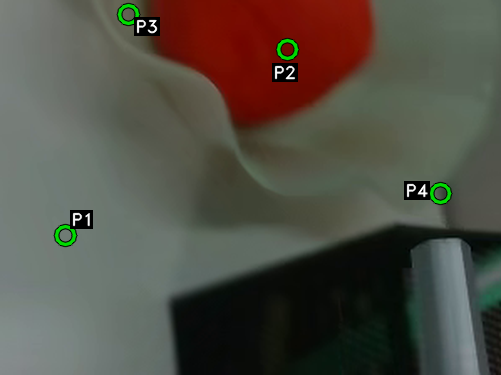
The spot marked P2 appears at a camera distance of 36.7 cm.
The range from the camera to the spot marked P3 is 38.7 cm.
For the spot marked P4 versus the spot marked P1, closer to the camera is the spot marked P1.
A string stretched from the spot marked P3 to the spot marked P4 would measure 18.6 cm.
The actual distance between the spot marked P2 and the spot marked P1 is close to 10.3 cm.
